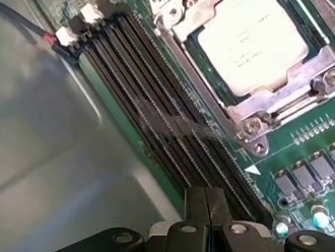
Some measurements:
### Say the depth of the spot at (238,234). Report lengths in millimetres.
It's 110 mm away.

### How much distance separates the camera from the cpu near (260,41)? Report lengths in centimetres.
I'd estimate 18.6 cm.

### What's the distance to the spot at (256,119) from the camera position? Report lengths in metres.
I'd estimate 0.199 m.

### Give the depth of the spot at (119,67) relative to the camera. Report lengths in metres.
Maybe 0.220 m.

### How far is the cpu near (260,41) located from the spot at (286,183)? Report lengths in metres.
Close to 0.073 m.

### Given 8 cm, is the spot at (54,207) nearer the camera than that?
Nope.

